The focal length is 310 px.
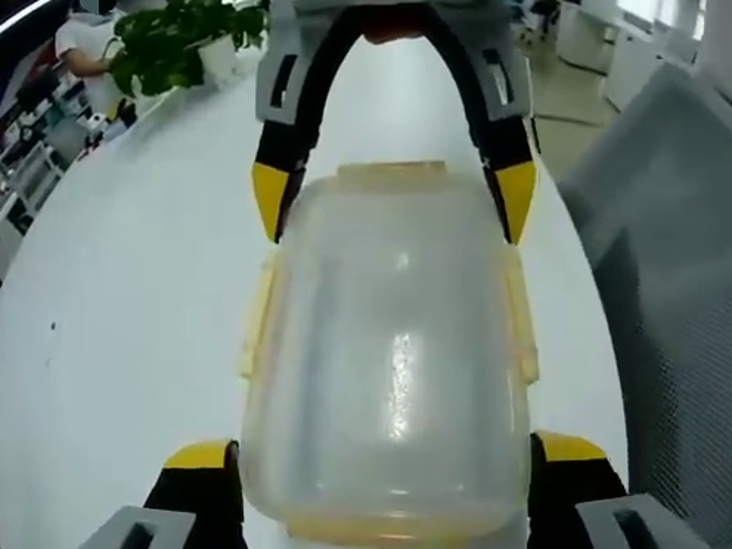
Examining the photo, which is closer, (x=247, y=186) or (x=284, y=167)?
(x=284, y=167)

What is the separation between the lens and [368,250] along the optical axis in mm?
224

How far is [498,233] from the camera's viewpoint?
212mm

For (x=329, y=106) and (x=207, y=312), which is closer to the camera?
(x=207, y=312)

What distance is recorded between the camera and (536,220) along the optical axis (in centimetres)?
22.9

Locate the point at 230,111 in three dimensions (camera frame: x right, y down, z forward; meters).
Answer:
(-0.226, -0.274, 0.437)

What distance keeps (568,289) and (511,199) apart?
0.329 feet

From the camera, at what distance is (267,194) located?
0.16m

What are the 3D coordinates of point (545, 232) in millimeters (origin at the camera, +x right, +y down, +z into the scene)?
(143, -36, 222)

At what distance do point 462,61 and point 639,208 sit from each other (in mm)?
181

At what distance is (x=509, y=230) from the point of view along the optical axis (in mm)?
160

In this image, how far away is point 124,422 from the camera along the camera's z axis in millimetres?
178

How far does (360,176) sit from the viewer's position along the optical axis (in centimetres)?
23.6

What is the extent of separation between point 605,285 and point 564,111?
7.792 ft

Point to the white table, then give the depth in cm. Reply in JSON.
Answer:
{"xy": [123, 325], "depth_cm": 23.1}

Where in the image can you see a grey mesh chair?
(728,338)

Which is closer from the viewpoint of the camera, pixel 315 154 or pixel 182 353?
pixel 182 353

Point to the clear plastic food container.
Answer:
(390, 354)

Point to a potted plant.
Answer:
(183, 37)

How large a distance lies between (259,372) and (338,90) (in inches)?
15.98

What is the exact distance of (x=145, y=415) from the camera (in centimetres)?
18.1
